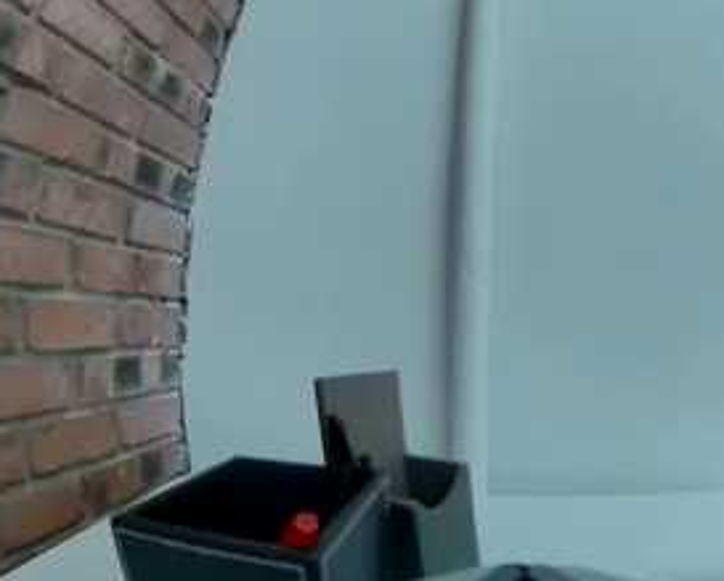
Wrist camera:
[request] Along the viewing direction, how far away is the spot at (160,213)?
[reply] About 21.1 inches.
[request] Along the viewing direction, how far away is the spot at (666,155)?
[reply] About 15.8 inches.
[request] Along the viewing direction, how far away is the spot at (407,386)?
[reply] About 18.2 inches.
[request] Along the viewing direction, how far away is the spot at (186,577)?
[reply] About 4.7 inches.
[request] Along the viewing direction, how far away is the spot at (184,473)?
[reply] About 21.4 inches.
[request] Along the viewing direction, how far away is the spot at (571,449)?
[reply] About 15.6 inches.
